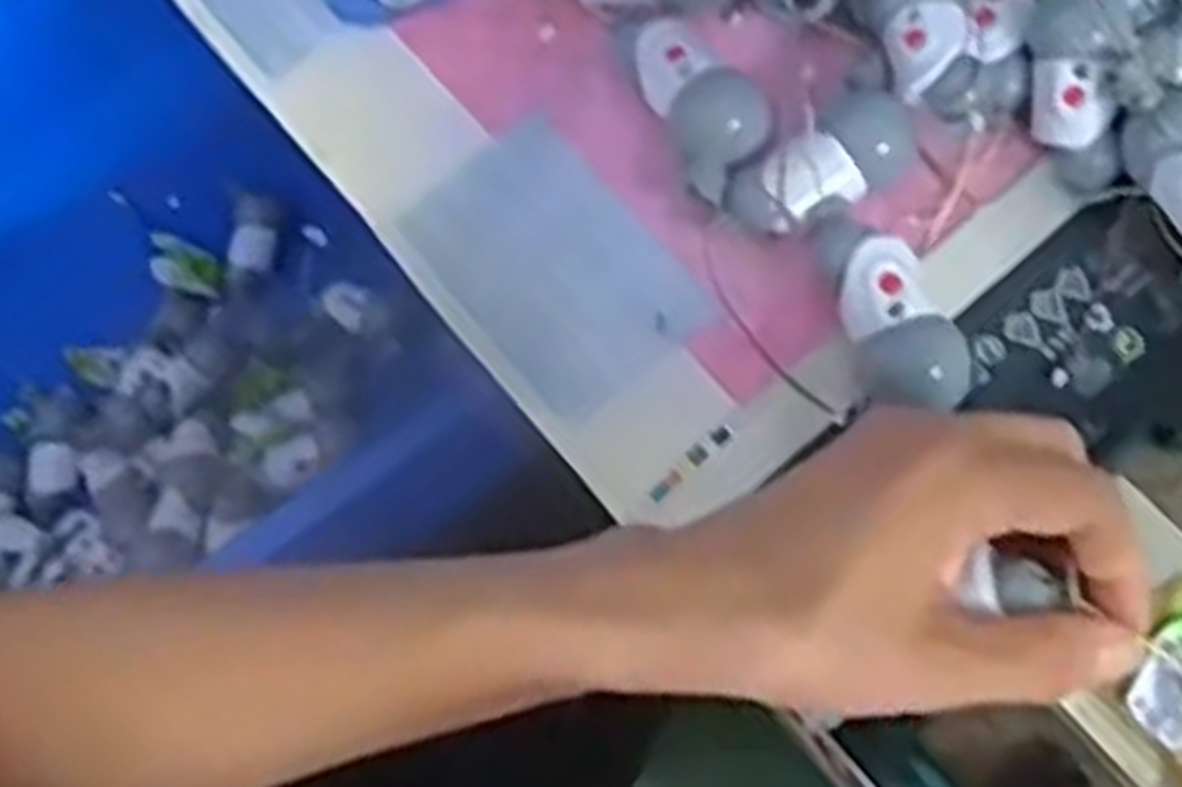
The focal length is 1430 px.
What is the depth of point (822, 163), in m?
0.497
